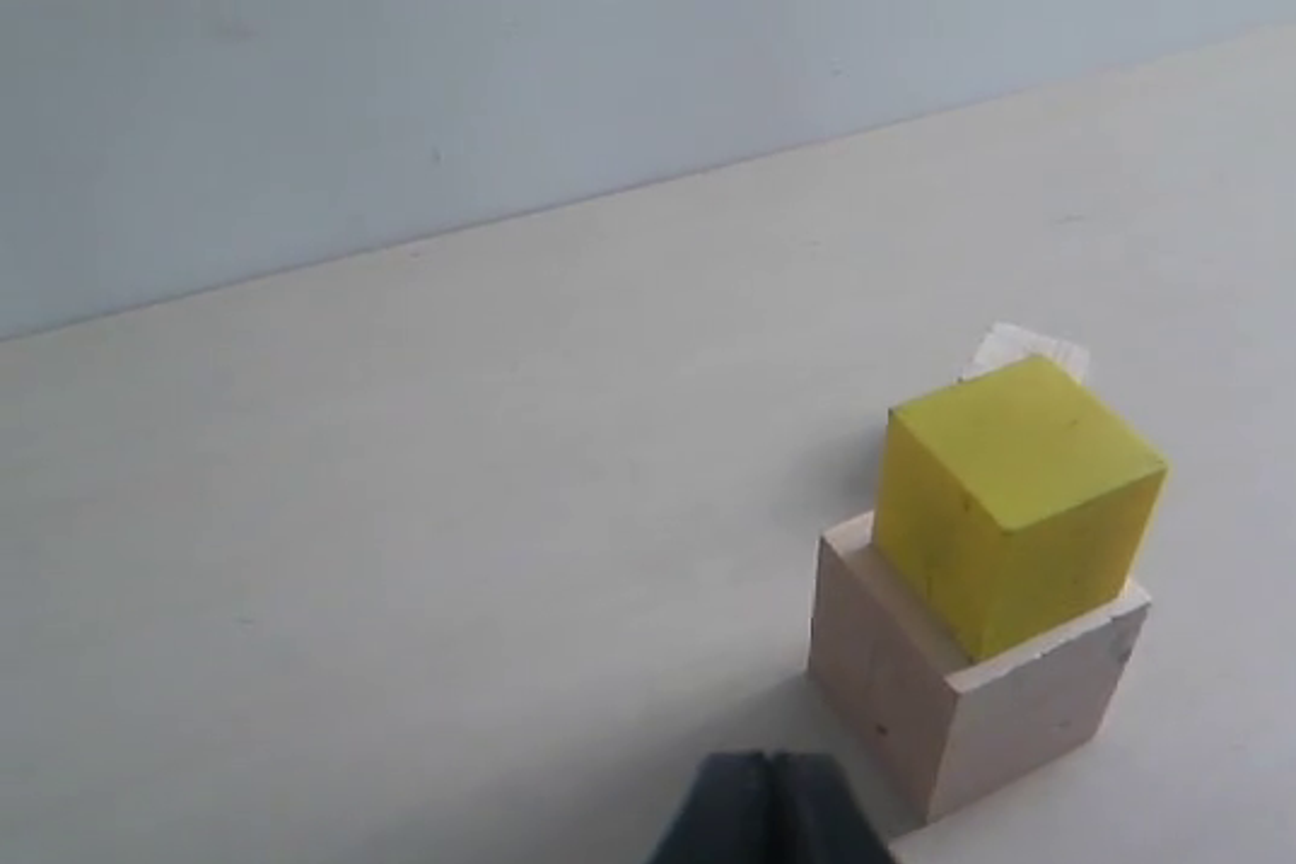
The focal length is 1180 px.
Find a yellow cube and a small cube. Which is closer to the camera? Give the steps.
Yellow cube: at (1017, 483), depth ≈ 33.5 cm
Small cube: at (956, 725), depth ≈ 37.4 cm
Compare the depths: 33.5 < 37.4
Closer to the camera: yellow cube
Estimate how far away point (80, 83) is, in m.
0.522
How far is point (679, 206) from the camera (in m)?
0.689
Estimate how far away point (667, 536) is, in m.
0.508
